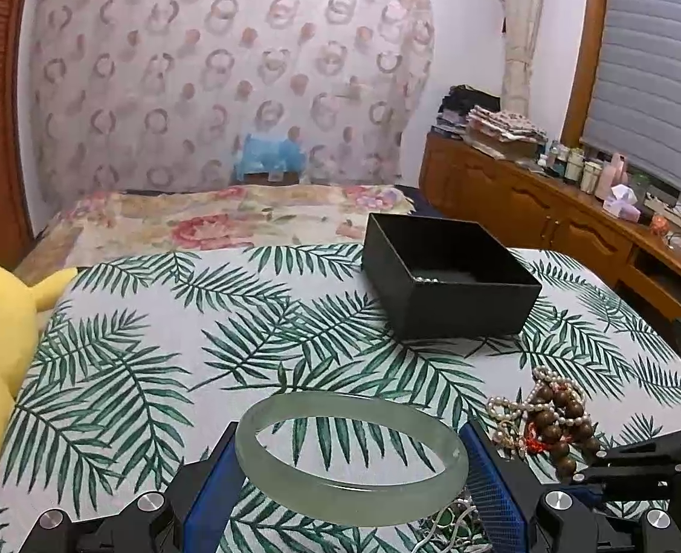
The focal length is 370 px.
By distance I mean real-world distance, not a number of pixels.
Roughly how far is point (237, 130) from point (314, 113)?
1.445 feet

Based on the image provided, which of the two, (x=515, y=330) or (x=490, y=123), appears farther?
(x=490, y=123)

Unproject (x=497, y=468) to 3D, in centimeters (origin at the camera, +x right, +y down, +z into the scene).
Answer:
(4.1, 4.9, 8.1)

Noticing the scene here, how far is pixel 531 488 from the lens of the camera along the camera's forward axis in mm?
72

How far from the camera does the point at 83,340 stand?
24.5 cm

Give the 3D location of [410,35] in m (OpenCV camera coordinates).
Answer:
(0.390, -1.462, 1.860)

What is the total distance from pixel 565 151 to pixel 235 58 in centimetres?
179.2

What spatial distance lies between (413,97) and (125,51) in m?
1.666

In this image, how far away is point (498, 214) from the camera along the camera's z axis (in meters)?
1.713

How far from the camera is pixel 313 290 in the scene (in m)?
0.339

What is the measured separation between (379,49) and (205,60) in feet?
3.147

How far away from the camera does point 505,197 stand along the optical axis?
165.6 centimetres

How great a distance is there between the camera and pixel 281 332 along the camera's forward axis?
11.22 inches

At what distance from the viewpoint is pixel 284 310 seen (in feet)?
1.010

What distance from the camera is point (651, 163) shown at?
1252 millimetres

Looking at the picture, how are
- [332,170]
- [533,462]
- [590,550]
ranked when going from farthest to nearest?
[332,170]
[533,462]
[590,550]

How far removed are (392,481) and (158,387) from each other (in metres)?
0.162

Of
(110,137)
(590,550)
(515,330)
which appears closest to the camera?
(590,550)

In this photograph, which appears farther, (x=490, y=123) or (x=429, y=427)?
(x=490, y=123)

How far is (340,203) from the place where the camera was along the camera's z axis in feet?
4.655

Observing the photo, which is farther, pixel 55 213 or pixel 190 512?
pixel 55 213

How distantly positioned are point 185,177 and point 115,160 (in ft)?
1.444

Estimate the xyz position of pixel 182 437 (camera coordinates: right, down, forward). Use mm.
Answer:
(-95, 92, 191)
